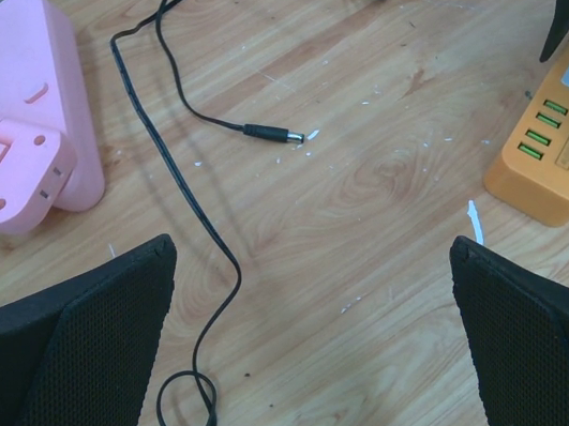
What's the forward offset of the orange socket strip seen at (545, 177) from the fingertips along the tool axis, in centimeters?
Close to 6.7 centimeters.
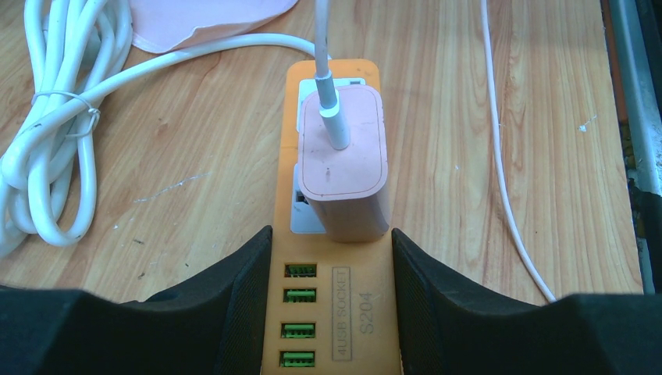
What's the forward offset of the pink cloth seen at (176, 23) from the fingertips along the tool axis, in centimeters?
Close to 16.1 centimeters.
